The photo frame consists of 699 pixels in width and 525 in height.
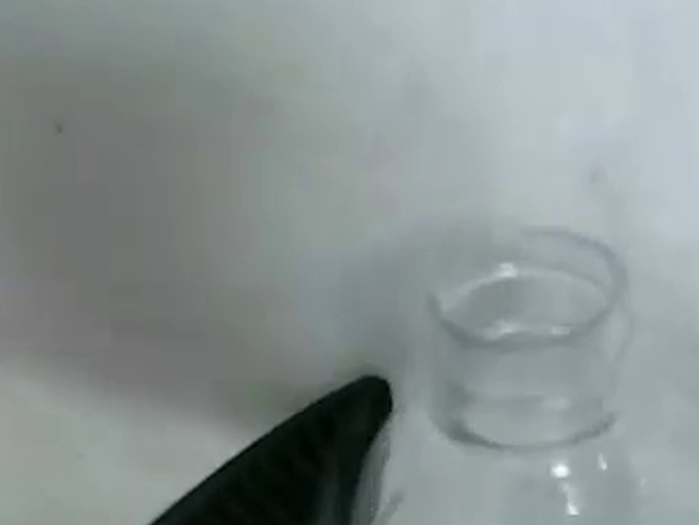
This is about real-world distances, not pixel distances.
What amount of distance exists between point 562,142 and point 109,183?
0.053 meters

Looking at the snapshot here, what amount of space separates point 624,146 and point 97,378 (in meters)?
0.075

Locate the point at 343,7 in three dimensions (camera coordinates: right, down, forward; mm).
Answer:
(0, -27, 99)

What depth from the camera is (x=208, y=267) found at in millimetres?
117

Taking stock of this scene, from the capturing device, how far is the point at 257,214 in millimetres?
113

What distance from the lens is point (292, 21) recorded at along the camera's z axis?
10.0 cm

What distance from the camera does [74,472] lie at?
0.454 ft

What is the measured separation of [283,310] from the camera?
12.0 cm

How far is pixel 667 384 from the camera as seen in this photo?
11.9cm

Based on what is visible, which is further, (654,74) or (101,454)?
(101,454)

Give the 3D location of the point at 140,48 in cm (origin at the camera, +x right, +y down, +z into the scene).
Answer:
(-2.2, -2.3, 10.4)

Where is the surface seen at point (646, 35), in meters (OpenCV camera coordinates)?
(0.031, -0.024, 0.096)

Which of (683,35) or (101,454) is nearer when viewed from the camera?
(683,35)

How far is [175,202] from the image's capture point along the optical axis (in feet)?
0.371

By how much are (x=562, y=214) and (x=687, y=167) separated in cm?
1.5

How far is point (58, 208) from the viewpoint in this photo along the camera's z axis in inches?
4.54

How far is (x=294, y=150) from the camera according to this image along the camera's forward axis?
0.108 metres

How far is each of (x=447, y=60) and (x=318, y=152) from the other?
0.060 ft

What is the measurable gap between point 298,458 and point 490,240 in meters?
0.035
